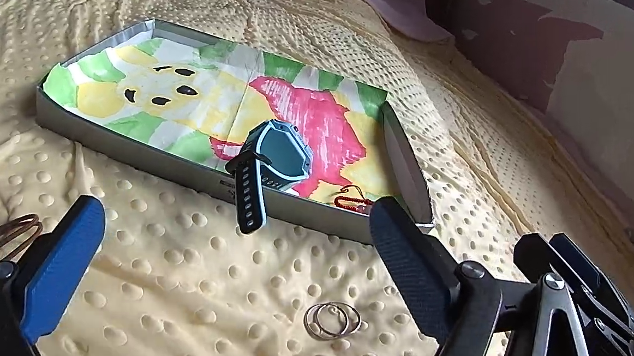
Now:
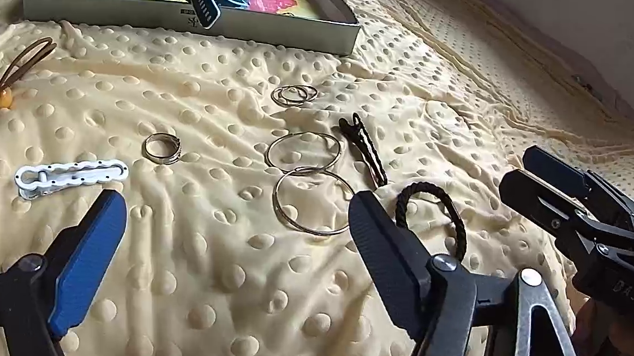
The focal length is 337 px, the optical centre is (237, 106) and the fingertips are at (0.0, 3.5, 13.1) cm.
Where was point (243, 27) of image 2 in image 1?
[292, 215]
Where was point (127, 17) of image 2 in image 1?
[153, 168]
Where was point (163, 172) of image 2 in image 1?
out of view
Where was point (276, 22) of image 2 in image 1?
[333, 215]
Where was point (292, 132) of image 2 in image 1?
out of view
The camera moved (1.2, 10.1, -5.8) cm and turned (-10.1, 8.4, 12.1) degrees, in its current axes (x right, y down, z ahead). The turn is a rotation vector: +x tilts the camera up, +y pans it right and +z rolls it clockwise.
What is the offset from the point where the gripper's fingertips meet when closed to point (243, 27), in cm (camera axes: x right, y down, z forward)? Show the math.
Match in image 1: (292, 215)
Lens distortion: small
With the camera's turn undone = (292, 215) rotated by (10.1, -8.4, -12.1) degrees = (256, 143)
Disparity in y = 143 − 27 = 116 px
Pixels from centre = 143 − 106 = 37 px
Depth = (focal length × move down − pixels from centre × move ahead) ÷ disparity = (337 × 10.1 − 37 × (-5.8)) ÷ 116 = (3403.7 − (-214.6)) ÷ 116 = 3618.3 ÷ 116 = 31.2 cm
Right of the camera ≈ 0.6 cm
Down from the camera ≈ -7.5 cm
Offset = (right, down, depth) − fingertips = (0.6, -7.5, 31.2) − (0.0, 3.5, 13.1) = (0.6, -11.0, 18.1) cm
Would the fingertips close on that exact spot? no
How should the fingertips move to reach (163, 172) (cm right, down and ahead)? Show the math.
Match in image 1: out of view, so can't triangulate
Estimated depth ≈ 17.0 cm
Right of the camera = (x − centre x) × depth ÷ focal length = (163 − 237) × 17.0 ÷ 337 = -3.7 cm
Down from the camera = (y − centre y) × depth ÷ focal length = (172 − 106) × 17.0 ÷ 337 = 3.3 cm
Offset = (right, down, depth) − fingertips = (-3.7, 3.3, 17.0) − (0.0, 3.5, 13.1) = (-3.7, -0.2, 3.9) cm
Would the fingertips close on that exact spot? no
